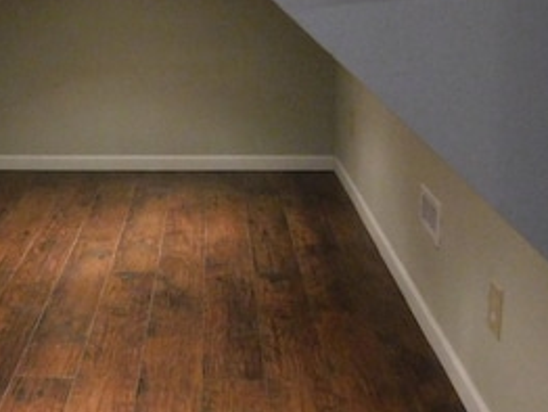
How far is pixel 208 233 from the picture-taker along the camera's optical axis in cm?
386

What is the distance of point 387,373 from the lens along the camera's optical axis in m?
2.73

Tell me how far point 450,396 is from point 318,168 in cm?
236

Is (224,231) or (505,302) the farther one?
(224,231)

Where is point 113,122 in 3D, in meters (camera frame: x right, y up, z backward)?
(-0.90, 0.47, -4.72)

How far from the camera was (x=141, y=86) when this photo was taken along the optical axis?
4.68 meters

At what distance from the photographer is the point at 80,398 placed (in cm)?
250

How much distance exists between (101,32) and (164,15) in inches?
14.1

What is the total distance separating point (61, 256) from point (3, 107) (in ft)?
4.82

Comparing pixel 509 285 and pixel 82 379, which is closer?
pixel 509 285

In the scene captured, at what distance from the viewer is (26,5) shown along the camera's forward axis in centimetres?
447

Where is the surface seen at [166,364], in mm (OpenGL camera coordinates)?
(-342, -495, -2711)

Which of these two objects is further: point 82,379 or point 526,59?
point 82,379

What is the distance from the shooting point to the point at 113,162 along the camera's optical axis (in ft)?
15.7

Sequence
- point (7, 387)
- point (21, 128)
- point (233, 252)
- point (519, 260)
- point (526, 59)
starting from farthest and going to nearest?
point (21, 128) > point (233, 252) > point (7, 387) > point (519, 260) > point (526, 59)

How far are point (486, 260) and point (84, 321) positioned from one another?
1.37 m

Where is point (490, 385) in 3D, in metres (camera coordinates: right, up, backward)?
(0.54, -0.46, -2.38)

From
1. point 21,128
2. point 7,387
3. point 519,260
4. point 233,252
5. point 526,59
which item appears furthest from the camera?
point 21,128

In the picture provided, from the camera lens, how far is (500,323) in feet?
7.45

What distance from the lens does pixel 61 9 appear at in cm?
450

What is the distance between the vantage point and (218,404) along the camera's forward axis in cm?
251

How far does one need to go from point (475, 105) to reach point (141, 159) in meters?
3.58

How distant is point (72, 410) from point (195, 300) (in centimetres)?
82
